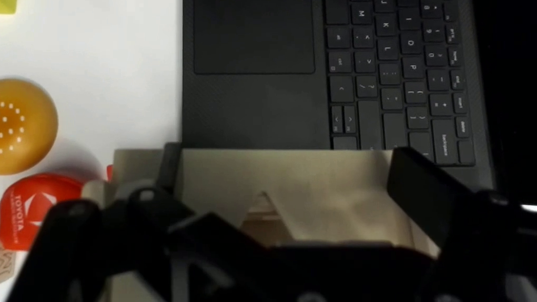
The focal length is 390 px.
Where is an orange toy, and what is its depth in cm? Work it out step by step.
Location: (6, 119)
Edges: (6, 79), (6, 174)
Apparent span = 174 - 79 = 95 px
True span: about 6.8 cm
Distance = focal length * true span / apparent span = 390 * 6.8 / 95 = 27.9 cm
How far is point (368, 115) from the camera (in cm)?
28.5
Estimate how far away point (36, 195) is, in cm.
23.6
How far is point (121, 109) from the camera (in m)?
0.290
